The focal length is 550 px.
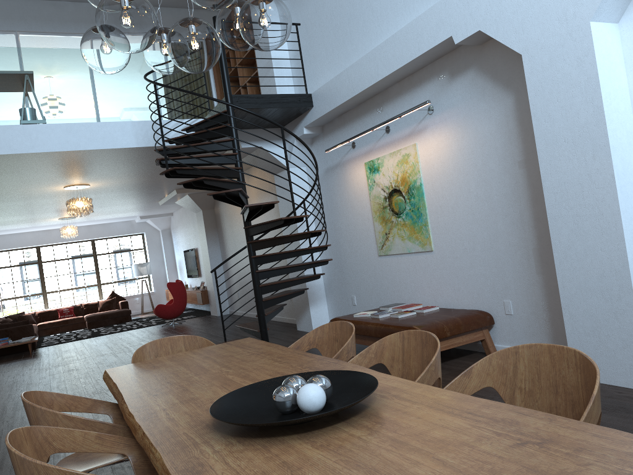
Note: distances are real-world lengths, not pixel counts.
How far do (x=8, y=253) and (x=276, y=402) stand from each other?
1704cm

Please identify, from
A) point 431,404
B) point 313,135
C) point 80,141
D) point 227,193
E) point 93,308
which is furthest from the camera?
point 93,308

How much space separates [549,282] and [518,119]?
143 cm

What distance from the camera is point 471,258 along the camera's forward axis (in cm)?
549

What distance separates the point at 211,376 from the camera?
2.72 meters

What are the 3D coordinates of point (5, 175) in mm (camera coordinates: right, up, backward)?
(-4516, 894, -7969)

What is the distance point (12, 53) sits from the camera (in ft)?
22.6

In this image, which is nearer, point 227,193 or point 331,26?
point 227,193

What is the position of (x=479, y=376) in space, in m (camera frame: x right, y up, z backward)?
(0.64, -0.55, -2.15)

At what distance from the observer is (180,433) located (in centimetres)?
187

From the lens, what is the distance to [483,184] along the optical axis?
5.23 meters

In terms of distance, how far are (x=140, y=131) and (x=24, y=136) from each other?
1400 mm

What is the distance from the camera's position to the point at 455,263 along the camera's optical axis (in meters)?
5.72

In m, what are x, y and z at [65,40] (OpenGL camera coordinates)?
(-4.53, 3.56, -9.91)

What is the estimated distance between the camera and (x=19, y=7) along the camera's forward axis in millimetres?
9549

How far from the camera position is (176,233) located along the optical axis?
1711 cm

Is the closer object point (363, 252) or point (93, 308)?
point (363, 252)

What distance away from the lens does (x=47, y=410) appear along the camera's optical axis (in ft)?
7.85

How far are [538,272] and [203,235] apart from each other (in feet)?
31.8

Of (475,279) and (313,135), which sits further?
(313,135)

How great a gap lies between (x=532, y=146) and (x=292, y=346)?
8.97 ft

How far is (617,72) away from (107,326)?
1381 cm

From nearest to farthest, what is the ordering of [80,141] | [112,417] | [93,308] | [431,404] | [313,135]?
[431,404]
[112,417]
[80,141]
[313,135]
[93,308]
